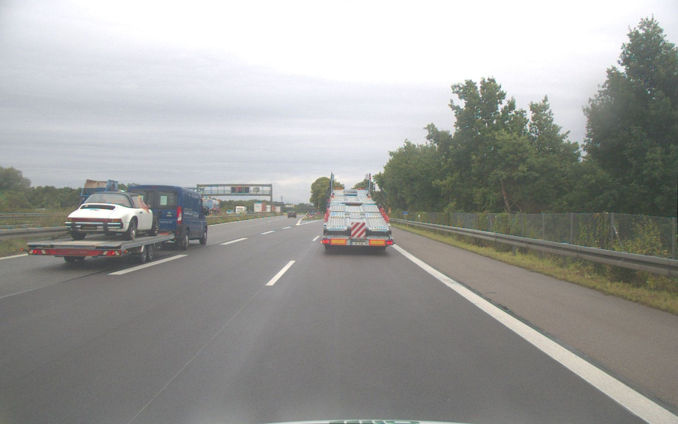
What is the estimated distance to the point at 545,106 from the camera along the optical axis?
40.8 metres

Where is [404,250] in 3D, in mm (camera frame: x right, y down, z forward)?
(2284, 1535, 21792)

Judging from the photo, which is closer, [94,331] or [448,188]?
[94,331]

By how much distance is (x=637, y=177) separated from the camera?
2936 centimetres

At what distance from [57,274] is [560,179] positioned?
33371mm

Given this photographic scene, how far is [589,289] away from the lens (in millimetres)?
11540

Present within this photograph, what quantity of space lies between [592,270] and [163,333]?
10.9 metres

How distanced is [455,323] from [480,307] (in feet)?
4.47

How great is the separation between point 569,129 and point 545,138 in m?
3.12

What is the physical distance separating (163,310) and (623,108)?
95.6 feet

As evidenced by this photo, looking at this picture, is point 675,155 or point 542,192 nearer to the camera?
point 675,155

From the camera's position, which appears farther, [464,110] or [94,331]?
[464,110]

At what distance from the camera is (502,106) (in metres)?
44.1

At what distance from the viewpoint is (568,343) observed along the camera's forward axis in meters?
6.73

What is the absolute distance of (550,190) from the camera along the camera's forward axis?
126ft

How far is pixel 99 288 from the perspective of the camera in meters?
10.6

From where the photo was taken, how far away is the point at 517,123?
40.8m

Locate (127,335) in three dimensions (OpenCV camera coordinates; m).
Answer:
(-2.56, 1.42, 6.72)

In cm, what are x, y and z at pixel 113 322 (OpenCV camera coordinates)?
(-304, 143, 751)

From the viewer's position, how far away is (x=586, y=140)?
33.9 metres

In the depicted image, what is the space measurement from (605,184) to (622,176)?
1.31 metres

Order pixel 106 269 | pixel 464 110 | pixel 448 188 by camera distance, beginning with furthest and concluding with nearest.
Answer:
pixel 448 188
pixel 464 110
pixel 106 269

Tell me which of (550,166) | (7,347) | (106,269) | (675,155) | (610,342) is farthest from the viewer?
(550,166)
